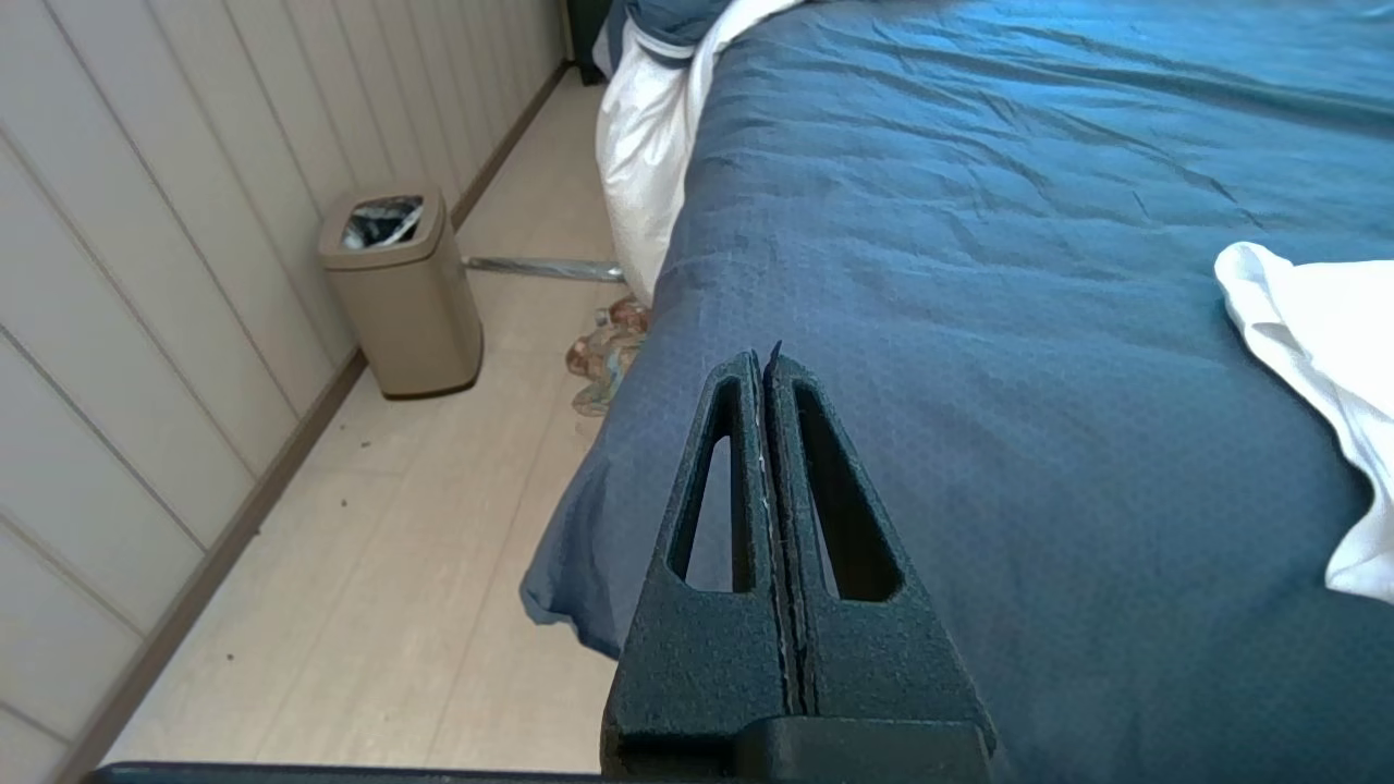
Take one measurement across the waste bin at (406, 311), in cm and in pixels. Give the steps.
Actual size ≈ 31.3 cm
Opposite edges: (369, 190), (432, 395)
Size in pixels = sqrt((432 - 369)^2 + (395 - 190)^2) = 214 px
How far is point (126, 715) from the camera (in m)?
0.78
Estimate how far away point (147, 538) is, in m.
0.79
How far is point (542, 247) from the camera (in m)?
1.35
